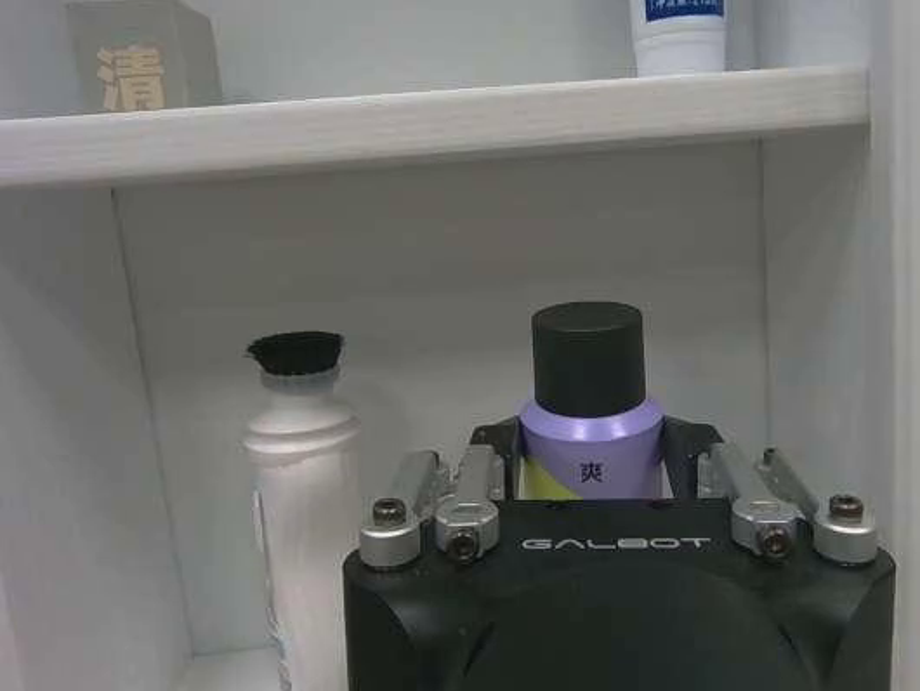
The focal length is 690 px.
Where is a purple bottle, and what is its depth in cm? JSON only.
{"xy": [592, 426], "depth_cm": 20.5}
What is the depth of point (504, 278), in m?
0.295
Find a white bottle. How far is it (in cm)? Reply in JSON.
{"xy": [302, 440], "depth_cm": 23.2}
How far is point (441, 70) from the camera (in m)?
0.278
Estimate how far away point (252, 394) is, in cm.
29.2
